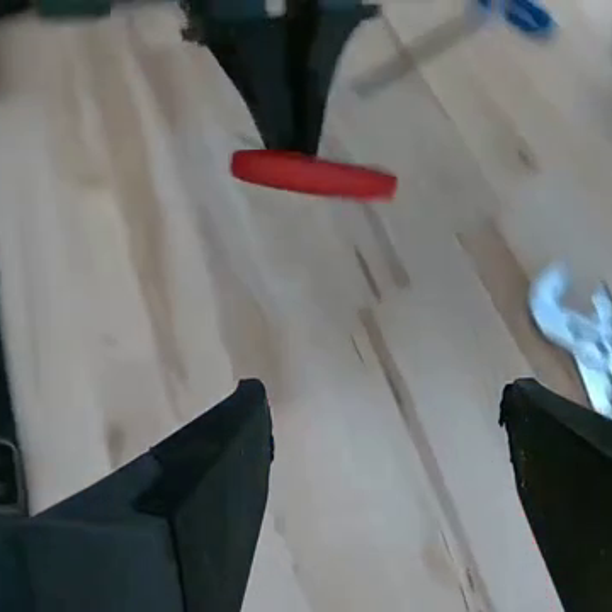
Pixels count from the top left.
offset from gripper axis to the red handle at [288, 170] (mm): left by 31; up by 30
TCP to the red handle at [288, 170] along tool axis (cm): 13.0
